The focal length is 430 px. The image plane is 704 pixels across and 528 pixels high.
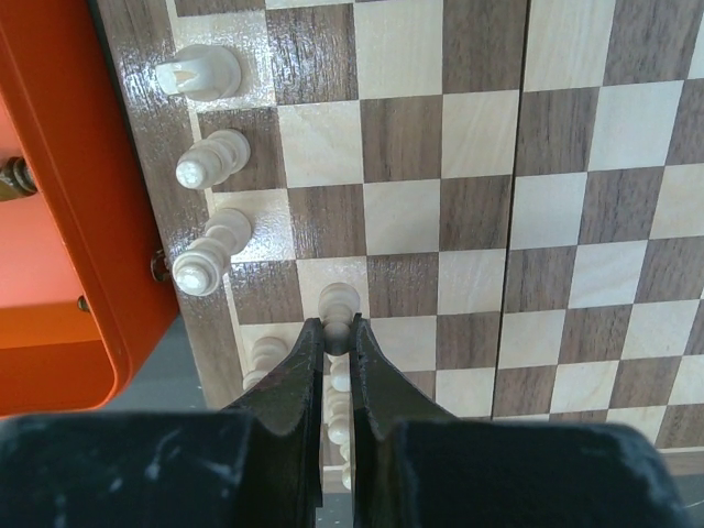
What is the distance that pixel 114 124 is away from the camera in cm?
17.2

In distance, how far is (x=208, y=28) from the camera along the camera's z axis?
0.145m

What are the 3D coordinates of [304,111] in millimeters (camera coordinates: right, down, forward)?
(-17, -57, 156)

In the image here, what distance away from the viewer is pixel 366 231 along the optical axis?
0.175 meters

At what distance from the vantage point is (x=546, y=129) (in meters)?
0.158

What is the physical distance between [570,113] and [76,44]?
0.593 feet

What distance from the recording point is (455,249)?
0.178 m

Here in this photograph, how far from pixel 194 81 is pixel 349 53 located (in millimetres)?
57

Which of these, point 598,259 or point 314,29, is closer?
point 314,29

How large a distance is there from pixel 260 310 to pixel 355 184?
71mm

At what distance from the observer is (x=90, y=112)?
6.24 inches

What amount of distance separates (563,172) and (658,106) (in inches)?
1.51

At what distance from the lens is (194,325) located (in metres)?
0.196

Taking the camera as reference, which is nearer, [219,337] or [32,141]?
[32,141]

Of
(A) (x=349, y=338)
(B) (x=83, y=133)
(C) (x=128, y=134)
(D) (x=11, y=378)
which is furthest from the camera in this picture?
(D) (x=11, y=378)

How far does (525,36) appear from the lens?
0.477 feet

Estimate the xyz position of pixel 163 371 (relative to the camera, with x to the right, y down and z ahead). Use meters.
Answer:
(-0.104, 0.057, 0.237)
